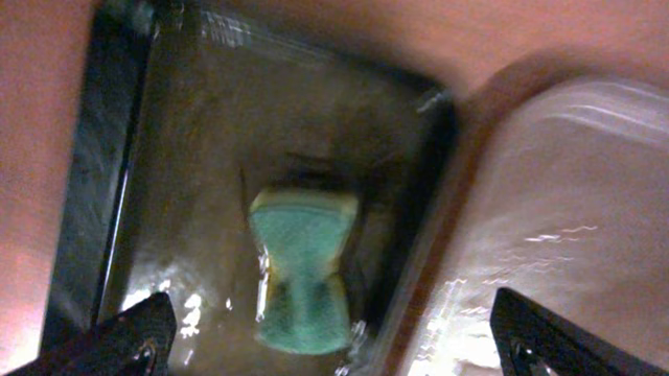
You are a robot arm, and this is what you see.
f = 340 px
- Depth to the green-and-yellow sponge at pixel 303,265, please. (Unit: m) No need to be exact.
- about 0.19 m
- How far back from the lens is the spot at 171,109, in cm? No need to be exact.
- about 20 cm
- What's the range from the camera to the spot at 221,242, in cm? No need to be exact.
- about 22 cm
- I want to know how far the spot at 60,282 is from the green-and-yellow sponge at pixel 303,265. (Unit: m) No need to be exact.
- about 0.15 m
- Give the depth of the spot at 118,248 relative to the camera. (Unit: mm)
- about 221 mm
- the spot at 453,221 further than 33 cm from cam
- no
